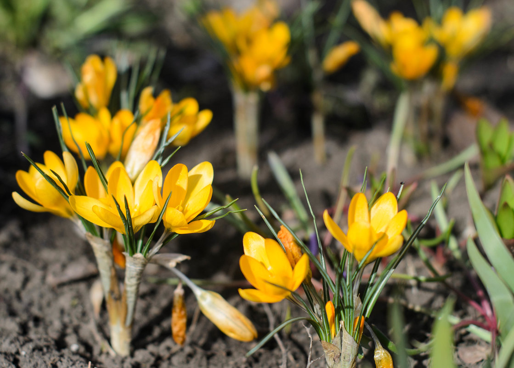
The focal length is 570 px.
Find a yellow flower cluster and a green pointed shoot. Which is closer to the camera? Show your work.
Yellow flower cluster: at (121, 191), depth ≈ 23.3 cm
Green pointed shoot: at (288, 189), depth ≈ 32.8 cm
Comparison: 23.3 < 32.8
Closer to the camera: yellow flower cluster
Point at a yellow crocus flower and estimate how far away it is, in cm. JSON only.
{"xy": [121, 192], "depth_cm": 23.2}
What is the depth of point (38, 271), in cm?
32.4
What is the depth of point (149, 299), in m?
0.31
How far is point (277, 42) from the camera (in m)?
0.36
